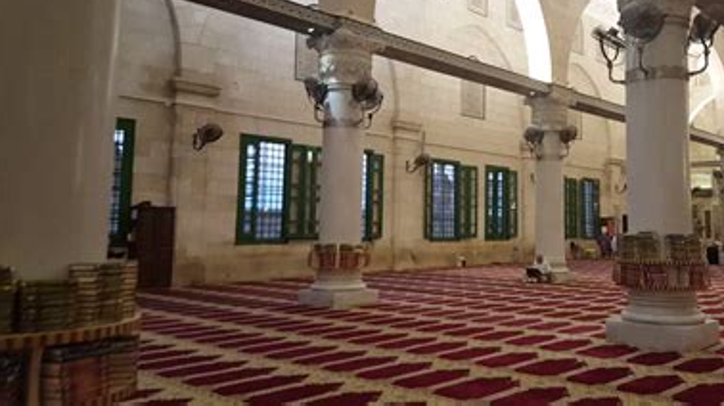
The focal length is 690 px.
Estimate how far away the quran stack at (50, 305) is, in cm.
212.3
